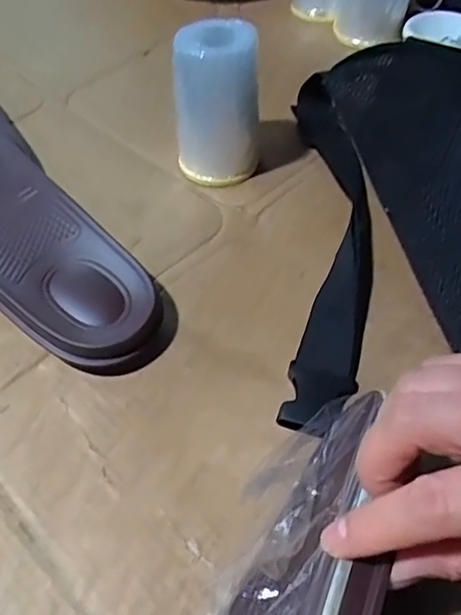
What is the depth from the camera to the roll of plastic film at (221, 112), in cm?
42.7
